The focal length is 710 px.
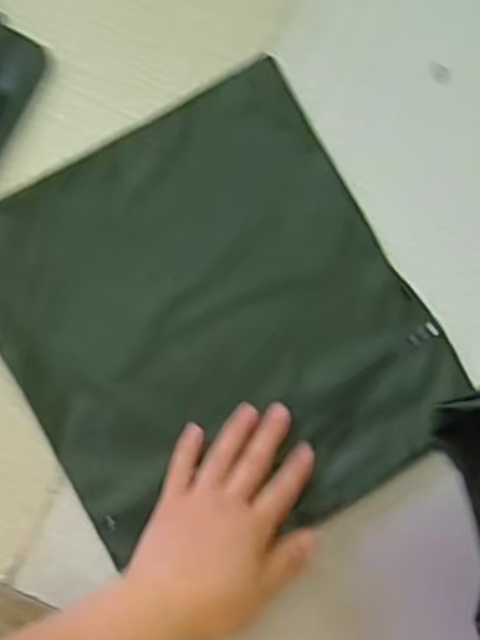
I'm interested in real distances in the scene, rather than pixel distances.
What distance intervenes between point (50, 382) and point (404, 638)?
30.0cm

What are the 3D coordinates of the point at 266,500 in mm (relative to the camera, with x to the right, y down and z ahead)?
(17, 114, 441)

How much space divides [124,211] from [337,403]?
0.642 ft

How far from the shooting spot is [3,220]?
1.587 feet

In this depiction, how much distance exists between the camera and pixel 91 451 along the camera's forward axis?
1.493 feet

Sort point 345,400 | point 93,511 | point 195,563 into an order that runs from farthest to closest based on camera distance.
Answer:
point 345,400 > point 93,511 > point 195,563

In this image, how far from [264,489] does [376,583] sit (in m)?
0.112

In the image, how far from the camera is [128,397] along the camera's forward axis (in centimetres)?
47.0

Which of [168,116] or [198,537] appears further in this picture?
[168,116]

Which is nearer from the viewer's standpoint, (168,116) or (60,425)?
(60,425)

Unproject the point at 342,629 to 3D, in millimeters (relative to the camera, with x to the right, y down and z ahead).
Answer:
(70, 210, 466)

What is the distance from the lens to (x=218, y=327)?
49.2 centimetres

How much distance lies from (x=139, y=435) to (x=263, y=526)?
0.102 meters

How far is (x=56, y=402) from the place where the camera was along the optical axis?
459 mm

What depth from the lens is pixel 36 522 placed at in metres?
0.442

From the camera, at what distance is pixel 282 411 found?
0.478m

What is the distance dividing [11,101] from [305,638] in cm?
41.4

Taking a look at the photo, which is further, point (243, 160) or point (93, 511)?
point (243, 160)

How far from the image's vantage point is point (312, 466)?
1.539 ft

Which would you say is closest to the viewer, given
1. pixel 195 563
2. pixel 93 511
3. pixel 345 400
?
pixel 195 563

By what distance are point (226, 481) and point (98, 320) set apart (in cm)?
13.8

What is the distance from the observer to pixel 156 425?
1.533ft

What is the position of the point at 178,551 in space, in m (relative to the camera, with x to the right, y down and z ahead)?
(-0.035, 0.134, 0.399)
